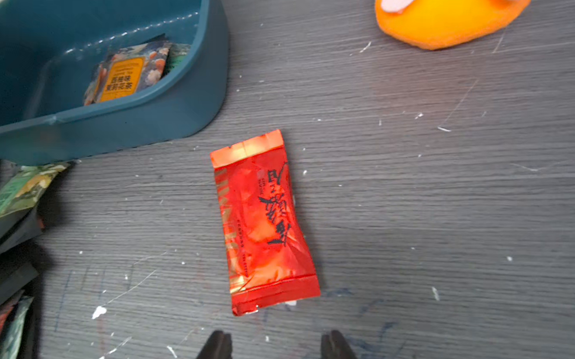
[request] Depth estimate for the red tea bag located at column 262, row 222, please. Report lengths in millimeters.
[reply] Approximately 182 millimeters.
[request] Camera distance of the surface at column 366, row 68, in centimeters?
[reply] The depth is 22.2 centimeters.
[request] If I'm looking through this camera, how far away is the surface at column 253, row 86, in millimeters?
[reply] It's 243 millimeters away.
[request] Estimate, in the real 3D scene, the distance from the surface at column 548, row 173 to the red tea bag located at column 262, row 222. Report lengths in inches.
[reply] About 6.5 inches apart.
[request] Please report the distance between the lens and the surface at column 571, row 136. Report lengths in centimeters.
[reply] I'd say 17.0 centimeters.
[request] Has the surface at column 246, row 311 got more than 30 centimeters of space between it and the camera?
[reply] no
